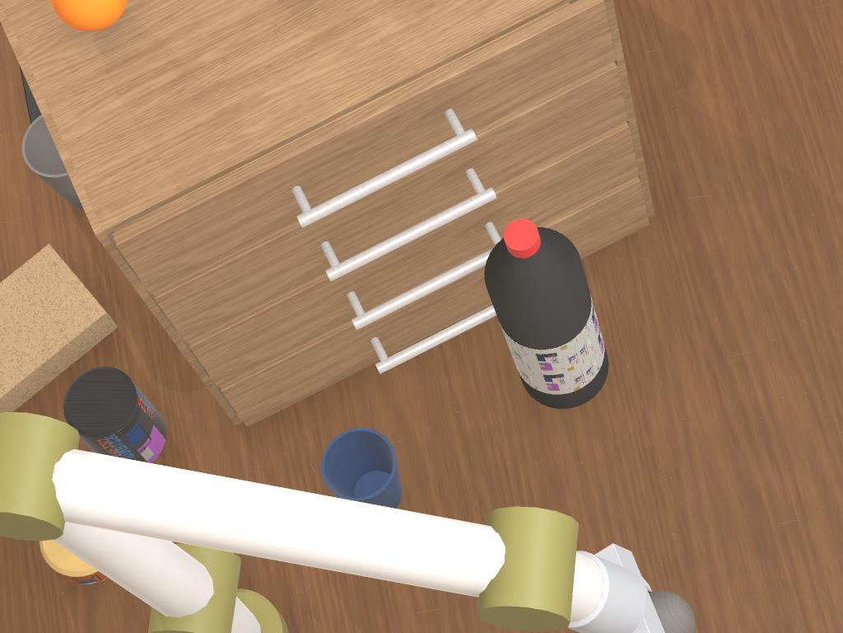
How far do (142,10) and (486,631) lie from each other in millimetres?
667

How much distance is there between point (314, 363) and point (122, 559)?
40.7 centimetres

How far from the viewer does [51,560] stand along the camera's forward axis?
2200 millimetres

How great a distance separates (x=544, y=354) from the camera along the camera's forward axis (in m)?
2.073

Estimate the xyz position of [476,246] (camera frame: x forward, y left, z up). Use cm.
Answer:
(213.1, -5.2, 6.6)

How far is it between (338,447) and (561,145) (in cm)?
36.3

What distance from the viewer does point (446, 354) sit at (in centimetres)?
224.9

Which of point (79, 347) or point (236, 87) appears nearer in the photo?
point (236, 87)

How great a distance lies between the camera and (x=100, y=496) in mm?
1703

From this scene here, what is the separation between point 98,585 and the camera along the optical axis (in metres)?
2.219

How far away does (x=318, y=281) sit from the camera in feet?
6.745

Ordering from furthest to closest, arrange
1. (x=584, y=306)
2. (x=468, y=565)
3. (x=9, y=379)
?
(x=9, y=379)
(x=584, y=306)
(x=468, y=565)

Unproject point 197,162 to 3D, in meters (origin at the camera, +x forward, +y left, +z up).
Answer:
(1.856, 0.184, 0.126)

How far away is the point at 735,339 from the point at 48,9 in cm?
73.7

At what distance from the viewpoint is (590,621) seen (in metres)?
1.794

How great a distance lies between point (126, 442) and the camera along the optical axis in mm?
2189

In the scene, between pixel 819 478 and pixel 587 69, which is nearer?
pixel 587 69
